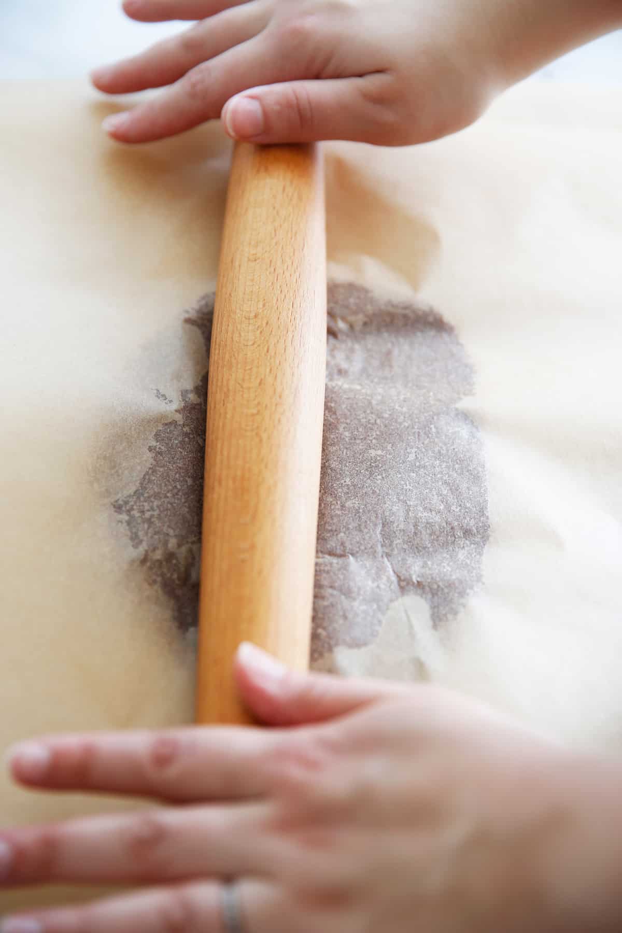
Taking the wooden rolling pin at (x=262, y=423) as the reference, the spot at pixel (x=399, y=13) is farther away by 97 millimetres.
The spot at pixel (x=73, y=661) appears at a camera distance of 406 millimetres.
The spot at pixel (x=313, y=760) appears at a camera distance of 345 millimetres.
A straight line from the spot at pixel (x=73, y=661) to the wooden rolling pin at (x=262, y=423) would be 116 millimetres long.
